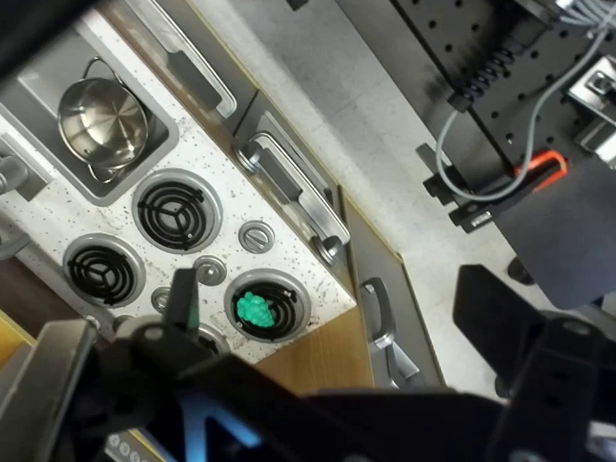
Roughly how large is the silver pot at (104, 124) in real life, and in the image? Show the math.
Physical size ≈ 12.9 cm
Edge pixels: (71, 85), (133, 159)
Size in the image = √((133 - 71)² + (159 - 85)²) = 97 px
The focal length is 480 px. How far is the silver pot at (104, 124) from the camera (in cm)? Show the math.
Depth = focal length · physical size / size in the image = 480 · 12.9 / 97 = 63.8 cm
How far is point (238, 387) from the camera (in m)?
0.088
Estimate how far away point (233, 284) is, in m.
0.741
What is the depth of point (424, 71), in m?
0.440
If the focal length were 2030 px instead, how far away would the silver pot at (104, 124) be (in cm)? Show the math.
Depth = focal length · physical size / size in the image = 2030 · 12.9 / 97 = 270.0 cm
